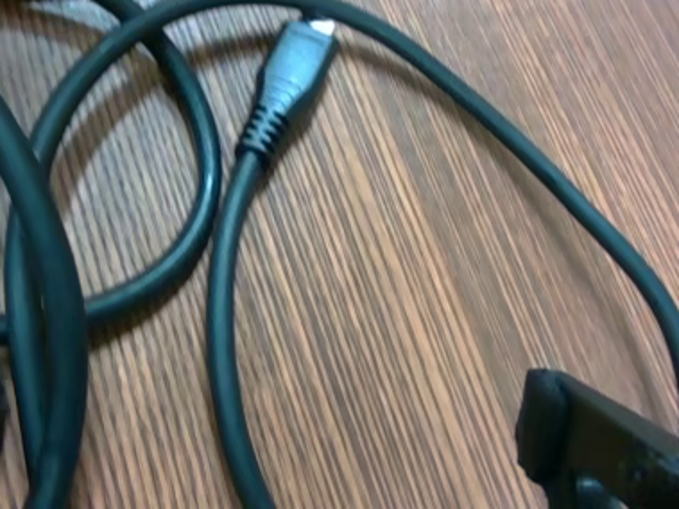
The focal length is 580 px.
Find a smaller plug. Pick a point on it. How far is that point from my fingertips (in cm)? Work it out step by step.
Where the fingertips would meet: at (267, 398), depth ≈ 9.5 cm
Smaller plug: at (292, 76), depth ≈ 13.5 cm
Forward = object depth − fingertip depth = 13.5 − 9.5 = 4.0 cm
Right of the fingertips ≈ 0.6 cm
Down from the fingertips ≈ -6.0 cm
Total distance = √(forward² + right² + down²) = √(4.0² + 0.6² + (-6.0)²) = 7.2 cm
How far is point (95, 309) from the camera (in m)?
0.10
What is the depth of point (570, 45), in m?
0.19
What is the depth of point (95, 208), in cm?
11.7
